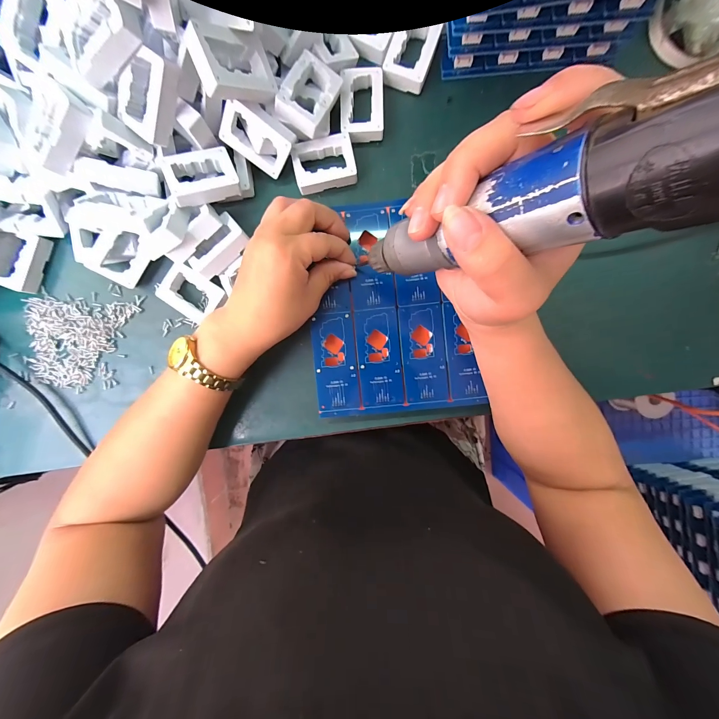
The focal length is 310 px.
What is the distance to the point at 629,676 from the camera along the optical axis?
14.3cm

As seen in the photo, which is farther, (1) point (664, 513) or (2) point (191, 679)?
(1) point (664, 513)

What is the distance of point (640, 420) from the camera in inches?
23.63

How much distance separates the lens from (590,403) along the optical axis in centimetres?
24.8

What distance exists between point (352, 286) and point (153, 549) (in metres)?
0.287

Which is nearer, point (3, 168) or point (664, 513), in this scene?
point (3, 168)

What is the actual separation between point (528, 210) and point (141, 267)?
324 millimetres

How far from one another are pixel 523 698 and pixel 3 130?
0.499m

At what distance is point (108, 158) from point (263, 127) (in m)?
0.138

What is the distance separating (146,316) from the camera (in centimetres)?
30.4

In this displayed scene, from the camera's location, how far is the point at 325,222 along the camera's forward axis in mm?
247

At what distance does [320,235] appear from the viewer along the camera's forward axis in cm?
23.3

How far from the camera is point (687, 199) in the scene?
86 millimetres

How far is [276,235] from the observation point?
8.49 inches

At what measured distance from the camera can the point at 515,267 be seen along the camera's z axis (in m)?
0.127

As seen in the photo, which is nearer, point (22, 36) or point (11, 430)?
point (22, 36)

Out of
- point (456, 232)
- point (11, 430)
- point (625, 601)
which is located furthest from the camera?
point (11, 430)

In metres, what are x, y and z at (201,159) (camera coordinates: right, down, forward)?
(-0.136, -0.171, 0.262)

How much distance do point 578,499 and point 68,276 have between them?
50.8 cm

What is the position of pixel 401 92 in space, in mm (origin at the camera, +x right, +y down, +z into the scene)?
(39, -251, 288)

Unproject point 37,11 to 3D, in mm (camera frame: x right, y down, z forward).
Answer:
(-242, -261, 230)

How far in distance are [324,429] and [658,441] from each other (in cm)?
70.9

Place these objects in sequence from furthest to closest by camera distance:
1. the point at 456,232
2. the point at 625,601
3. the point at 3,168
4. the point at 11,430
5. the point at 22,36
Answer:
the point at 11,430, the point at 3,168, the point at 22,36, the point at 625,601, the point at 456,232
